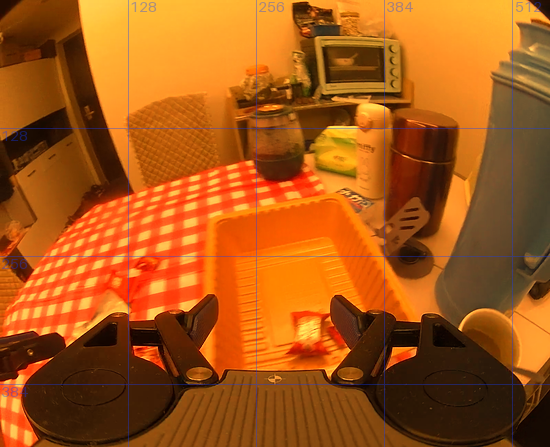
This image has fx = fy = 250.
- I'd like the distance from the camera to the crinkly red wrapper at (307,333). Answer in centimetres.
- Approx. 26.5 cm.
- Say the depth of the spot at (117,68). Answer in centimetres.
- Approx. 99.1 cm.
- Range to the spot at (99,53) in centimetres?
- Approx. 89.8 cm.
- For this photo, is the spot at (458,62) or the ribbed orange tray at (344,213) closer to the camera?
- The ribbed orange tray at (344,213).
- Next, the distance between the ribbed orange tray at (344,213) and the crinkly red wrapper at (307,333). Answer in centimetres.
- Approx. 18.6 cm.
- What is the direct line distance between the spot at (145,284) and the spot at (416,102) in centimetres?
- Approx. 135.3 cm.
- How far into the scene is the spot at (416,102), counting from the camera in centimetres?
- Approx. 101.7 cm.
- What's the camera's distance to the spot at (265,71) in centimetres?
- Approx. 107.5 cm.
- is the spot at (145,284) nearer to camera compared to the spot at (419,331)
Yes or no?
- No.
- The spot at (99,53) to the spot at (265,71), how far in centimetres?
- Approx. 97.3 cm.
